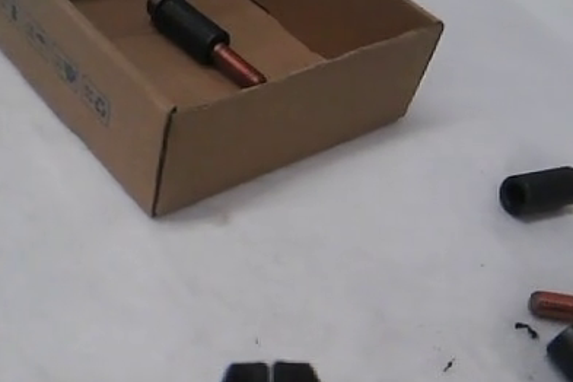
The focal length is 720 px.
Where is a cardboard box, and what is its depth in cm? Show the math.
Pixel: (322, 89)
Opposite edges: (10, 58), (429, 58)
Apparent size = 429 - 10 = 419 px
Real size ≈ 17.9 cm
Depth = focal length × real size / apparent size = 720 × 17.9 / 419 = 30.8 cm
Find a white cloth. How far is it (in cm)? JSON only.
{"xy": [8, 331], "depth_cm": 21.6}
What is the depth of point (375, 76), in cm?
30.2
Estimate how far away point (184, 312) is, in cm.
23.6
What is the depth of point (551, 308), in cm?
26.8
